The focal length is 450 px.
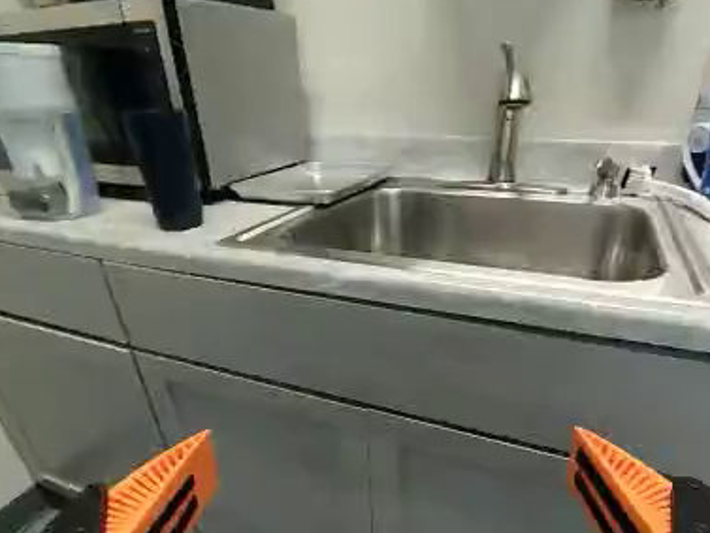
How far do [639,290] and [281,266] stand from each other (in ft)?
1.363

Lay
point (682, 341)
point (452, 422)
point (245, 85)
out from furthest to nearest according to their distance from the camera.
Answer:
point (245, 85) → point (452, 422) → point (682, 341)

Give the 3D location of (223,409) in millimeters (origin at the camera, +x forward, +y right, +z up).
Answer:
(757, -227, -249)

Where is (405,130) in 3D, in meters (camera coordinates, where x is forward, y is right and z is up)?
(1.098, 0.121, 0.305)

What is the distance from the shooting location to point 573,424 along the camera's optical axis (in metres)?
0.478

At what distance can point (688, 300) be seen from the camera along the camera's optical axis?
42.0 cm

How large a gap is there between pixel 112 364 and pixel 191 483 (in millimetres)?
795

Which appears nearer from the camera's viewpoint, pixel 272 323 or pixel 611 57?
pixel 272 323

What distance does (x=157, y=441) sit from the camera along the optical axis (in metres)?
0.882

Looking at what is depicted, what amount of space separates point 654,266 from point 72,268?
34.45 inches

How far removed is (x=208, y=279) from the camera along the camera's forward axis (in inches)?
25.51

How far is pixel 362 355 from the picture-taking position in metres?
0.575

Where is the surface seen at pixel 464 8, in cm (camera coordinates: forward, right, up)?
(97.4, 22.2, 50.6)

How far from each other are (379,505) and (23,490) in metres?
1.124

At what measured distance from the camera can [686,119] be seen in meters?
0.856

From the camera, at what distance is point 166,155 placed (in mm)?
701

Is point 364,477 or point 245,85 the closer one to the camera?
point 364,477

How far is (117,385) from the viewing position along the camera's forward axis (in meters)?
0.861

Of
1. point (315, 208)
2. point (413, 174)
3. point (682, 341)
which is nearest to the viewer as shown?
point (682, 341)

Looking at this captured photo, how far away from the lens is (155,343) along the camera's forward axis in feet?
2.487

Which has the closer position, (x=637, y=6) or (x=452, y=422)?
(x=452, y=422)

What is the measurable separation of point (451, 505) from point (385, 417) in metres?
0.176

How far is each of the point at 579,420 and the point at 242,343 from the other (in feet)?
1.542
